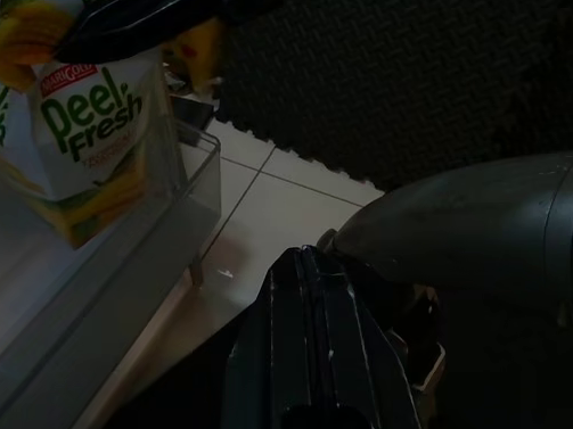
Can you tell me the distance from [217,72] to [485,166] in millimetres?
804

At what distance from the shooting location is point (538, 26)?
0.74 metres

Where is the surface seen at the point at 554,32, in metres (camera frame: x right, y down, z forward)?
(0.435, -0.297, 0.751)

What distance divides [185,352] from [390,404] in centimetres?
67.4

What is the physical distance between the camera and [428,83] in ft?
2.68

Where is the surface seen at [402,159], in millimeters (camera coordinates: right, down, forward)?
(219, -104, 875)

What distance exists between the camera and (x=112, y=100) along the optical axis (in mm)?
217

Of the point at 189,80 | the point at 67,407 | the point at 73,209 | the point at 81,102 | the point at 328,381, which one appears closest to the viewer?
the point at 328,381

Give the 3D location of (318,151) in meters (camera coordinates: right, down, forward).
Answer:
(0.063, -0.127, 0.927)

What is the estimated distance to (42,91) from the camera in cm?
19.0

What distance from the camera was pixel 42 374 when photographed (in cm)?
28.1

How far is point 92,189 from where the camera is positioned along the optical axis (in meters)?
0.26

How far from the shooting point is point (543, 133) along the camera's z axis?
2.815 feet

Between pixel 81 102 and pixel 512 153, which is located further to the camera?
pixel 512 153

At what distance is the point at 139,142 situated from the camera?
0.27 meters

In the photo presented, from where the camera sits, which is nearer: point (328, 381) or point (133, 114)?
point (328, 381)

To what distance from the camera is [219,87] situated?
38.24 inches

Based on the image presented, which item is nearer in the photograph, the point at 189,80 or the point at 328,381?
the point at 328,381

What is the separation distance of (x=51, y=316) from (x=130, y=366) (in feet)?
0.98

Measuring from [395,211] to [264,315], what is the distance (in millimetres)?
259

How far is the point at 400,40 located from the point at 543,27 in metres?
0.22

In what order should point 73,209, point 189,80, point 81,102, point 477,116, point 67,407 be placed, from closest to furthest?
point 81,102
point 73,209
point 67,407
point 477,116
point 189,80

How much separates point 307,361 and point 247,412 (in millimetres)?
12
